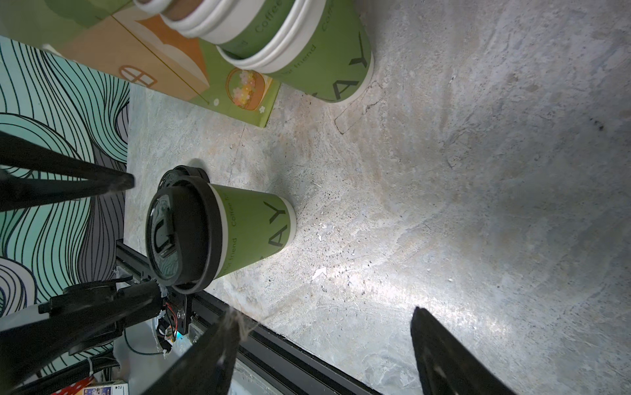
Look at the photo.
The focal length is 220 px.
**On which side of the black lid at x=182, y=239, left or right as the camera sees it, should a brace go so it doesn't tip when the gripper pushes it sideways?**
left

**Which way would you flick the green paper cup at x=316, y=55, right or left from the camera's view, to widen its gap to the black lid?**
right

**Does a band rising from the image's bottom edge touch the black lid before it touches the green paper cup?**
yes

